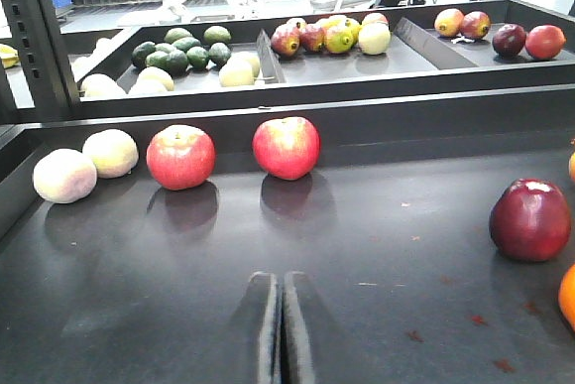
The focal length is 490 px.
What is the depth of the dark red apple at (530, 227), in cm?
50.8
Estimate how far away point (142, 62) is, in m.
1.33
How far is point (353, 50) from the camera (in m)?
1.41
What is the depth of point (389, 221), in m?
0.62
